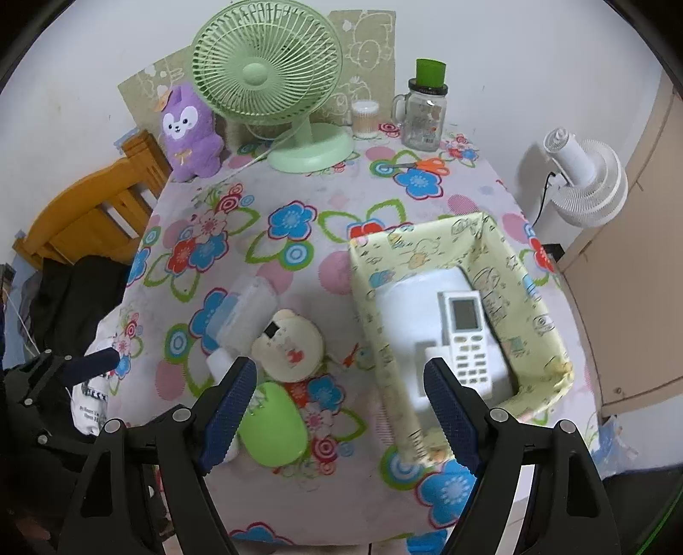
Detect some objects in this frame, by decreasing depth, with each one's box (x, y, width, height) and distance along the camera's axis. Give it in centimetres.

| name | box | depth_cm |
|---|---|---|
| cotton swab container | [351, 100, 28, 39] | 42.3 |
| orange scissors | [392, 158, 58, 18] | 42.1 |
| purple plush toy | [162, 83, 62, 98] | 40.4 |
| clear plastic bottle | [206, 276, 72, 106] | 26.3 |
| white remote control | [425, 290, 67, 109] | 24.2 |
| green oval case | [238, 382, 70, 85] | 24.1 |

